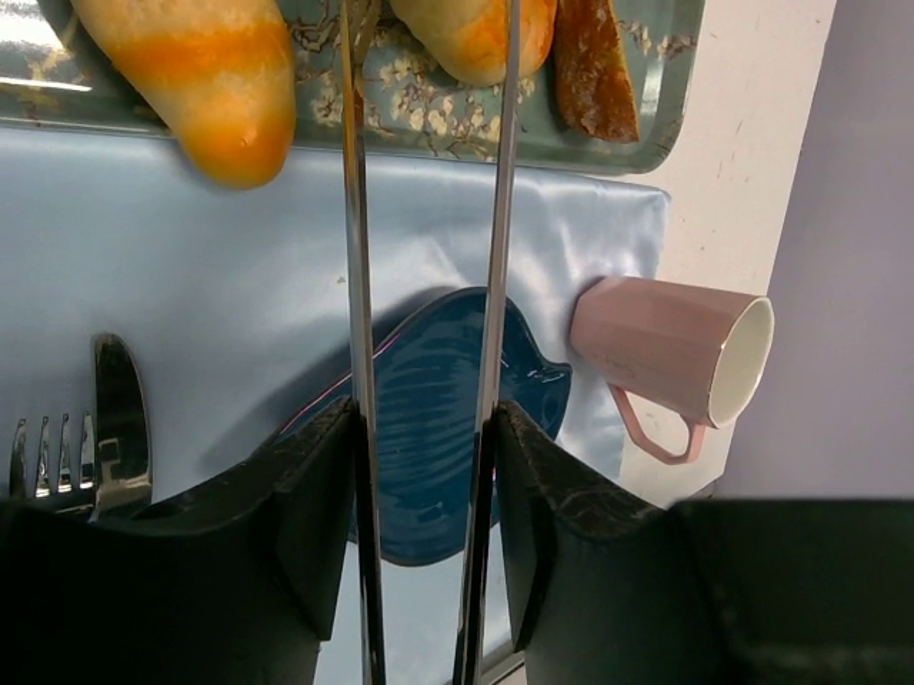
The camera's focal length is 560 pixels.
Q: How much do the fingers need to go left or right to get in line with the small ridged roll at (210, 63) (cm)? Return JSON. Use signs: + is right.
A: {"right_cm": -6.3}
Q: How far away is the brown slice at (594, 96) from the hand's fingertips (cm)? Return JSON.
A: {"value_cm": 22.9}
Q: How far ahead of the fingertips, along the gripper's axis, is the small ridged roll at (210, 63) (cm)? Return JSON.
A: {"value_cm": 8.3}
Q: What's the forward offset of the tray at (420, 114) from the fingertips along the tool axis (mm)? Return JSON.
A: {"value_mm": 171}
